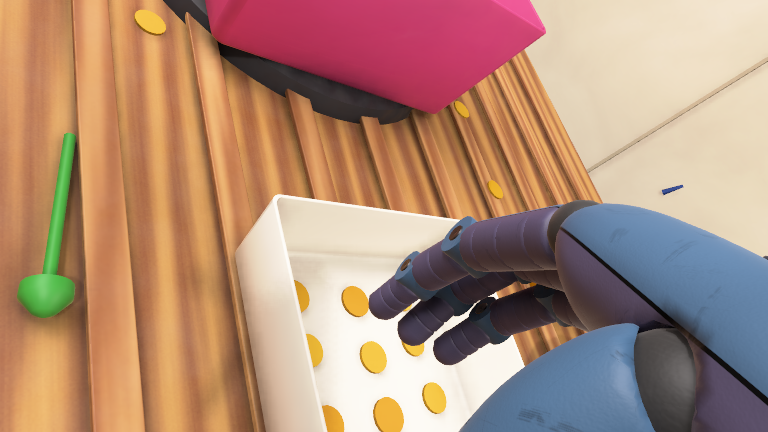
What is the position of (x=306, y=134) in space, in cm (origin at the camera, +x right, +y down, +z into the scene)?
(-10.0, -10.5, 69.5)

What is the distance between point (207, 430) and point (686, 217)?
1.391 meters

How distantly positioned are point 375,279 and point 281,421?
23.0 cm

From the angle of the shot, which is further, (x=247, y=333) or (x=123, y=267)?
(x=247, y=333)

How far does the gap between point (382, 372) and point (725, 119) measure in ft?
4.196

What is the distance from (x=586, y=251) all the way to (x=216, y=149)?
0.530 metres

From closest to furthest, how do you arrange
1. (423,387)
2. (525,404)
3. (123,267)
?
(525,404), (123,267), (423,387)

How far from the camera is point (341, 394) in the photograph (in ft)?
1.718

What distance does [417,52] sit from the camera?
2.444 ft

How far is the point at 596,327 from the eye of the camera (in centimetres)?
10.6

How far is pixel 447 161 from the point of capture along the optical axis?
923mm

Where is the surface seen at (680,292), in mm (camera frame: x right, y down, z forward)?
(46, 12, 84)

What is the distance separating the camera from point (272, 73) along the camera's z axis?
2.303 ft

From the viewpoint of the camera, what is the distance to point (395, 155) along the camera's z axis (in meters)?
0.828

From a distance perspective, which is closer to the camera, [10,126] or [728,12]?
[10,126]

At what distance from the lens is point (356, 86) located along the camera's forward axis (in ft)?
2.564

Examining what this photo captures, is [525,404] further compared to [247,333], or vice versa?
[247,333]

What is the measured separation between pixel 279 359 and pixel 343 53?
16.81 inches

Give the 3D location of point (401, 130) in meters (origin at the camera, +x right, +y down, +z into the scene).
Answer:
(0.028, -0.139, 0.876)

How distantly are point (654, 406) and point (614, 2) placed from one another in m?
1.833

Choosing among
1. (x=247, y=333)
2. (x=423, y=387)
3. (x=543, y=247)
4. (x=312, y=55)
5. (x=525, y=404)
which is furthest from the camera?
(x=312, y=55)

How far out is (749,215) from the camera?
1336 millimetres

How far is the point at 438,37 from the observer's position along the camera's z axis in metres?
0.727
